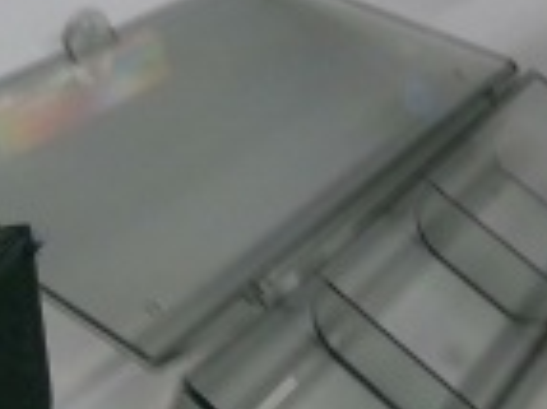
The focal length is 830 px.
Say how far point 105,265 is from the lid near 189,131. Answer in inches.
2.5 in

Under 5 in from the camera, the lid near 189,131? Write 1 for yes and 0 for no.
0

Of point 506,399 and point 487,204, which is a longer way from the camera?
point 487,204

